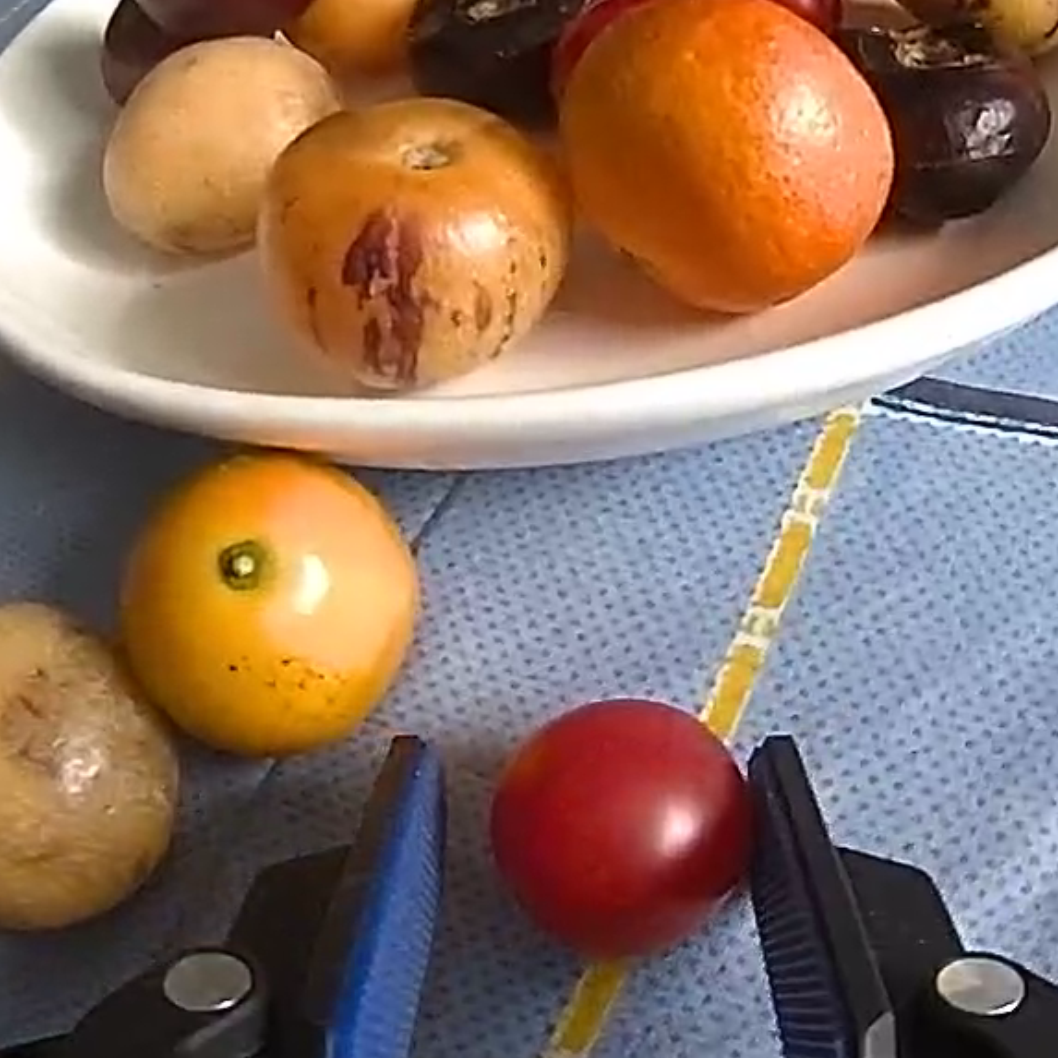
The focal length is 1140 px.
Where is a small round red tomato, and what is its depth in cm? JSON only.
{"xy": [621, 822], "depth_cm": 10.9}
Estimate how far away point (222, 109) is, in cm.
18.3
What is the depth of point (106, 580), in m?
0.167
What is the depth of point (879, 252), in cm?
17.3
